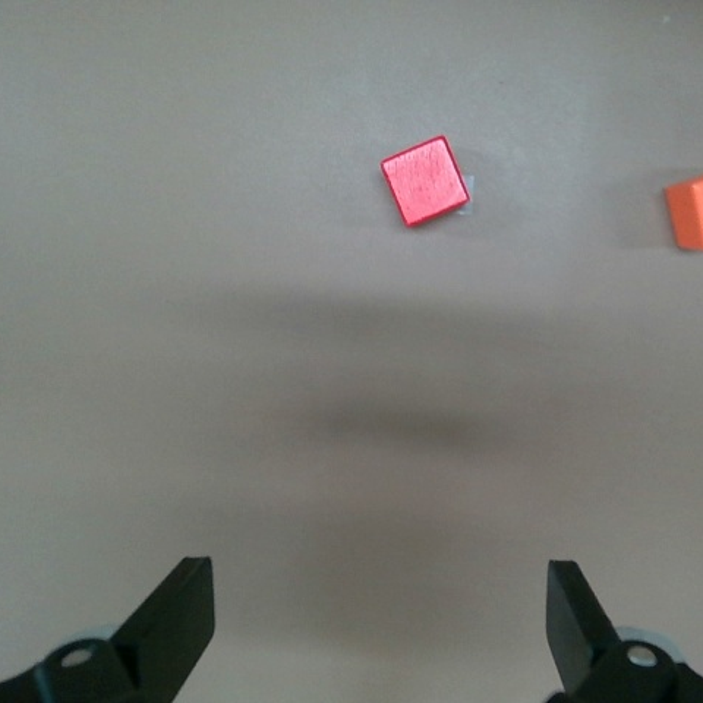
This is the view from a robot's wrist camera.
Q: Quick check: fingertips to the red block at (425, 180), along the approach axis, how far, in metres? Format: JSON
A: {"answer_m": 0.246}
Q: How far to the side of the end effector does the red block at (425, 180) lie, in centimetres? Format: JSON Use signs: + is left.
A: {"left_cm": -1.5}
